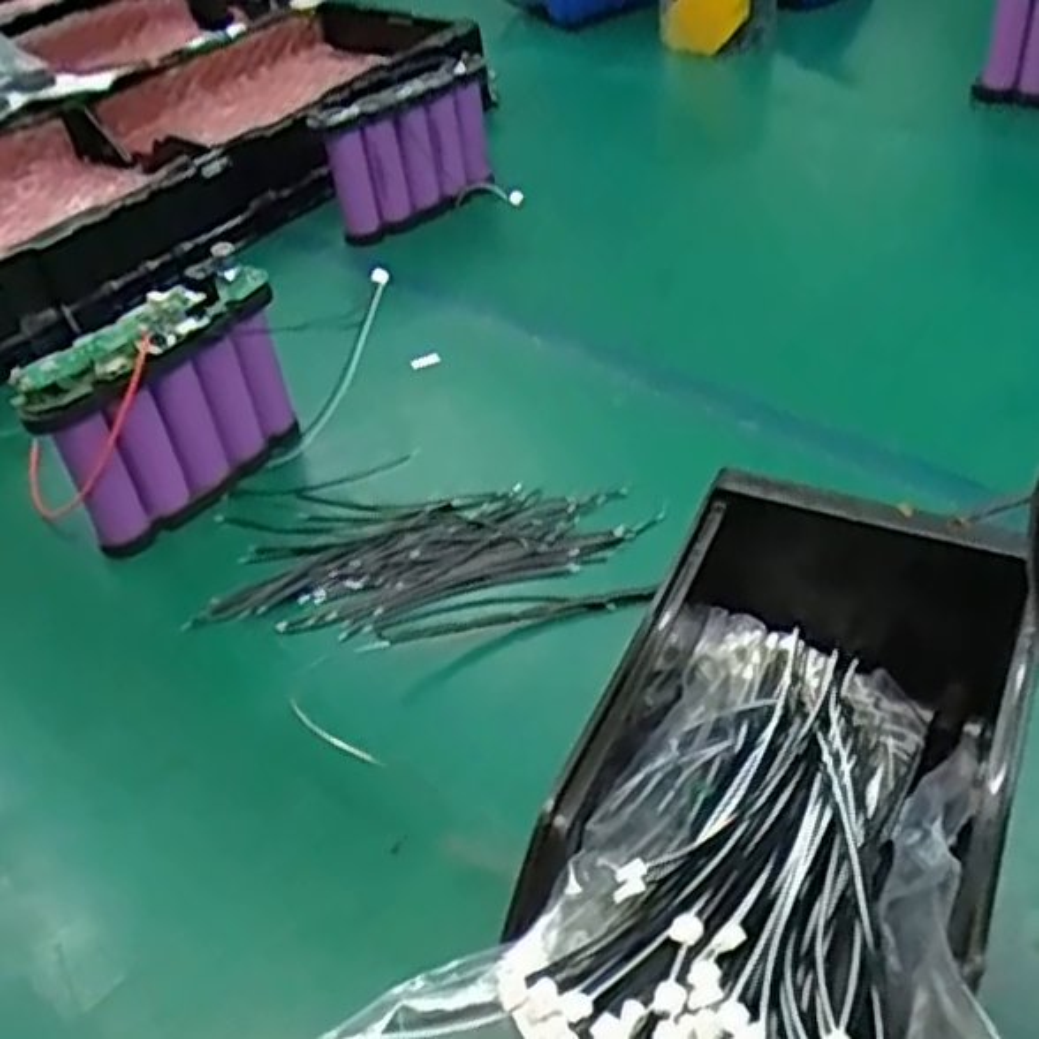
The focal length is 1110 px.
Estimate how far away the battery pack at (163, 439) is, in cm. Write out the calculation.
Opposite edges: (26, 430), (272, 289)
Physical size ≈ 12.0 cm
Apparent size = √((272 − 26)² + (430 − 289)²) = 284 px
Depth = focal length × physical size ÷ apparent size = 1110 × 12.0 ÷ 284 = 46.9 cm
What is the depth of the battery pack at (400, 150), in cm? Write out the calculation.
Opposite edges: (310, 126), (482, 59)
Physical size ≈ 11.0 cm
Apparent size = √((482 − 310)² + (126 − 59)²) = 185 px
Depth = focal length × physical size ÷ apparent size = 1110 × 11.0 ÷ 185 = 66.0 cm
